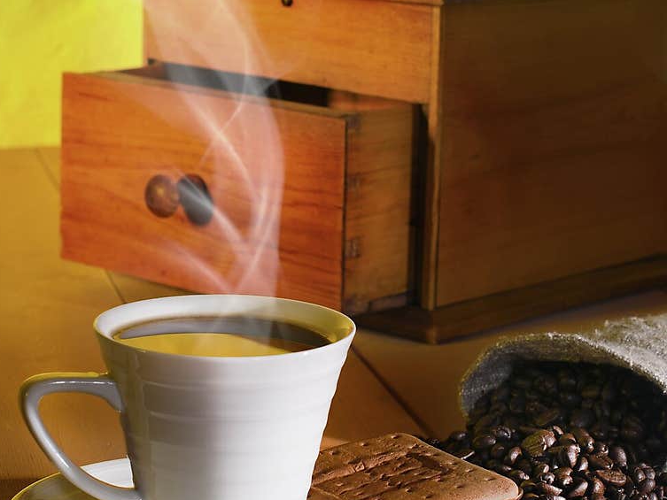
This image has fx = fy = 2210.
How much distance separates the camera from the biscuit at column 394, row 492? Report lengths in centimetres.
About 69.7 cm
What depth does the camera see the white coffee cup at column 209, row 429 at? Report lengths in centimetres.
About 65.0 cm
